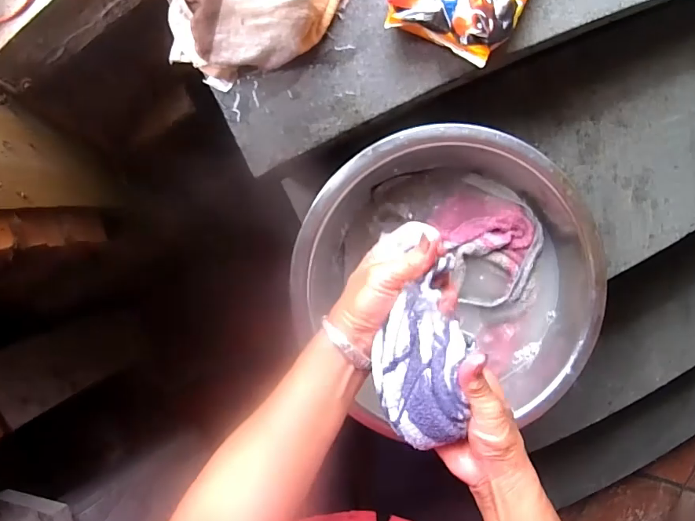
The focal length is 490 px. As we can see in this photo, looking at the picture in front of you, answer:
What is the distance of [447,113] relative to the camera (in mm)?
598

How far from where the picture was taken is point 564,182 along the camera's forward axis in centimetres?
47.1

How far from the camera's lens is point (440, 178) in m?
0.56

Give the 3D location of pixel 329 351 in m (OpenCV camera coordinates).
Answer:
(-0.014, 0.072, 0.379)

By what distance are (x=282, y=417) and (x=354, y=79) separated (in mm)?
332

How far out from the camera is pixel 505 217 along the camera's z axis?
1.770 feet

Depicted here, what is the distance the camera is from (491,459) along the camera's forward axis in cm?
35.0

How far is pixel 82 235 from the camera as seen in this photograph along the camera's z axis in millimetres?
653

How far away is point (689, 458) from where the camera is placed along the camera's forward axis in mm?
996

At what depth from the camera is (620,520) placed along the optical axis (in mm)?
1053

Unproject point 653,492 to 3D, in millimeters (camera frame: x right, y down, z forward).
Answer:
(882, 623, 1038)

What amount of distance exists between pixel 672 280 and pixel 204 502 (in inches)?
31.20

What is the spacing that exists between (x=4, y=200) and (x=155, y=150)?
353mm

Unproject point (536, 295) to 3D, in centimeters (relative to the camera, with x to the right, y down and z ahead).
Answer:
(22.8, 4.0, 55.0)

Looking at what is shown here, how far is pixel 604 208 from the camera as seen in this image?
56.3 centimetres

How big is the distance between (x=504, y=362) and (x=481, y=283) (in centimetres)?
10.2
